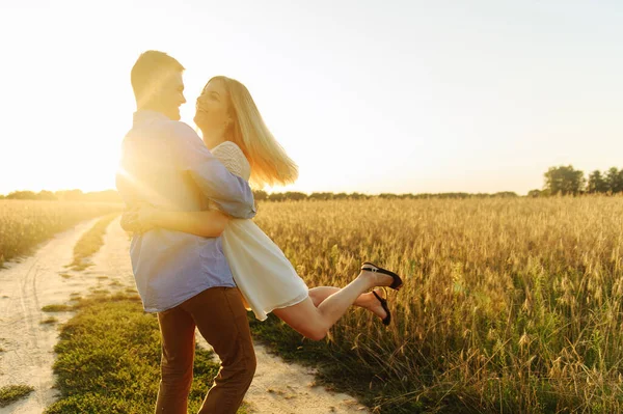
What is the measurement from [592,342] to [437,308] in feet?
4.28

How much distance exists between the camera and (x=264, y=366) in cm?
452

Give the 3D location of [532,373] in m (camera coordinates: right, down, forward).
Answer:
(1.78, 1.34, 3.44)

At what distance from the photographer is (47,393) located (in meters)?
3.95

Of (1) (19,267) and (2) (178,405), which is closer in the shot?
(2) (178,405)

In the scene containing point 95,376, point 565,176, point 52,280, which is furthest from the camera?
point 565,176

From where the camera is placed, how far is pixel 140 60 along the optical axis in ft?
7.27

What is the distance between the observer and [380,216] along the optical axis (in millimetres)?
10836

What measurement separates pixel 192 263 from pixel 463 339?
286 cm

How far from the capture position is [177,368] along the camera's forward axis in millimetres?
2432

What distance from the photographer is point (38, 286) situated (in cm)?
877

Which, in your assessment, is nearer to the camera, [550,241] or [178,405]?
[178,405]

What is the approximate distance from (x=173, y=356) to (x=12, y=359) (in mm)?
3676

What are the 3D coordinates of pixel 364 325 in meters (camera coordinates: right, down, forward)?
(0.57, 1.26, 4.54)

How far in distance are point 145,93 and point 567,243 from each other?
643 centimetres

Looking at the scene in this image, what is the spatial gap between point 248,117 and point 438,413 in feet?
8.70

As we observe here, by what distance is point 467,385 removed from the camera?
3.40 meters

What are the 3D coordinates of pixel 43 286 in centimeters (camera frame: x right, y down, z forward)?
(-552, 164, 877)

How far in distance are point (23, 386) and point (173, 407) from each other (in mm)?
2578

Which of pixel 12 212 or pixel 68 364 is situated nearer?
pixel 68 364

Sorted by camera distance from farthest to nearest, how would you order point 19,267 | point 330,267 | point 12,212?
1. point 12,212
2. point 19,267
3. point 330,267

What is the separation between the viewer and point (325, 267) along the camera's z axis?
5.88 meters

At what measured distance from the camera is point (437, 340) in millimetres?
3980
